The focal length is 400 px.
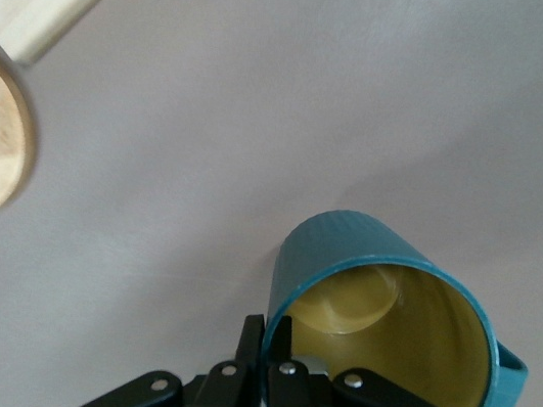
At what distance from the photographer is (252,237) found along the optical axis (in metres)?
0.294

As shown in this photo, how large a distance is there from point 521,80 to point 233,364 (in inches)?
9.99

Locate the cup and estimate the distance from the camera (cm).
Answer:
[383, 319], 21.2 cm

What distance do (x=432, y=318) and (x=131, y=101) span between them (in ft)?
0.782

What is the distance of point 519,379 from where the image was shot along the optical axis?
0.458 ft

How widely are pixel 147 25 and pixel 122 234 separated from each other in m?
0.153

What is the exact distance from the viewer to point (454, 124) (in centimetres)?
25.9

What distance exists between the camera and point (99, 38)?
27.7 cm

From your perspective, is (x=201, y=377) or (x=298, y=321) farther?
(x=298, y=321)

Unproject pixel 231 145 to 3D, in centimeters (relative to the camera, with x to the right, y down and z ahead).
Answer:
(-2.8, -4.1, 28.2)

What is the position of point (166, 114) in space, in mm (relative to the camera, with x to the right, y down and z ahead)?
(-74, -64, 283)

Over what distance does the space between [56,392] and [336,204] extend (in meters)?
0.288

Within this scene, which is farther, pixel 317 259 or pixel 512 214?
pixel 512 214

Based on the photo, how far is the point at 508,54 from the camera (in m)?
0.247

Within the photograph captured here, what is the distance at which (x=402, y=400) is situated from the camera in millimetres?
99

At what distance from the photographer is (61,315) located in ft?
1.086

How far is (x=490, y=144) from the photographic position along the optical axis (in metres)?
0.260

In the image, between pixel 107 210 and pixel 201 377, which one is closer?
pixel 201 377
